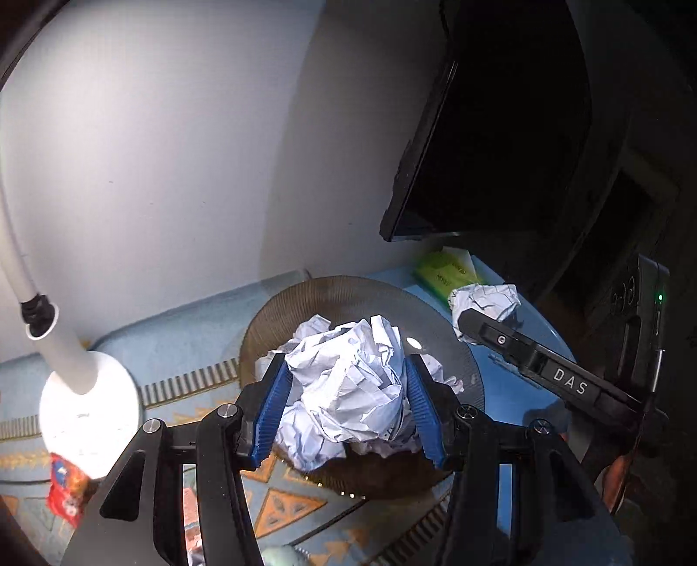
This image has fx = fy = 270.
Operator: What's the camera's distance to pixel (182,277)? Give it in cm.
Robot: 27.3 cm
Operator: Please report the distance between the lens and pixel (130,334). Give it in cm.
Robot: 25.9 cm
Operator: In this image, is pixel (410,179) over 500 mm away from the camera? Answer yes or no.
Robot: no
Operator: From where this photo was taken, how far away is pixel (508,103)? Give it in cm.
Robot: 21.3 cm
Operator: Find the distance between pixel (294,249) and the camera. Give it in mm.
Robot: 355 mm
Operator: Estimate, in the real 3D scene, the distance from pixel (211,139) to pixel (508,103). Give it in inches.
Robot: 12.8 in
